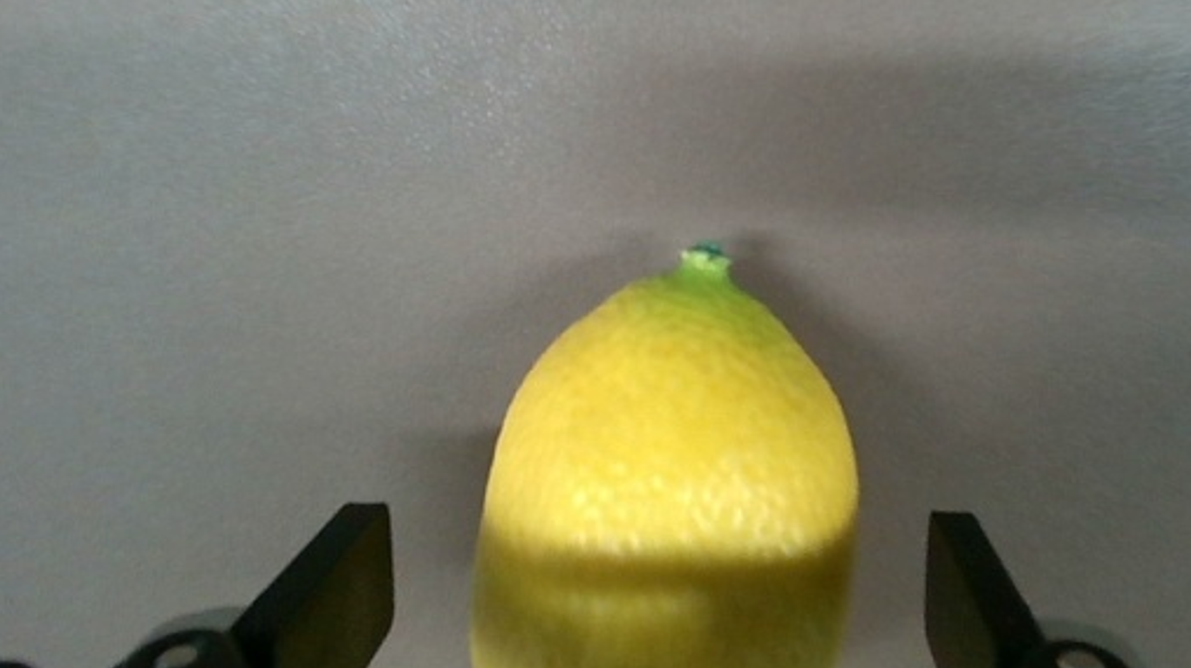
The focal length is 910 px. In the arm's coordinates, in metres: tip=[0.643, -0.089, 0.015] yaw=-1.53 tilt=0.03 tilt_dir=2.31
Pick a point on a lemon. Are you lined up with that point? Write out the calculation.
Lemon: pixel (667, 521)
Going straight down, the gripper lands at: (660, 555)
Offset right in the picture ≈ 0.004 m
Offset up in the picture ≈ 0.023 m
Picture right, in the arm's axes = (cos(yaw), sin(yaw)) = (cos(-1.53), sin(-1.53)) = (0.041, -0.999)
Picture up, in the arm's axes = (-sin(yaw), cos(yaw)) = (0.999, 0.041)
Move = offset right × picture right + offset up × picture up = 0.004 × (0.041, -0.999) + 0.023 × (0.999, 0.041) = (0.023, -0.003) m
Target = tip + move = (0.643, -0.089) + (0.023, -0.003) = (0.666, -0.092) m
Distance to move = √(0.023² + (-0.003)²) = 0.023 m
Lined up (within 0.02 m)? 0.023 ≥ 0.02, so no
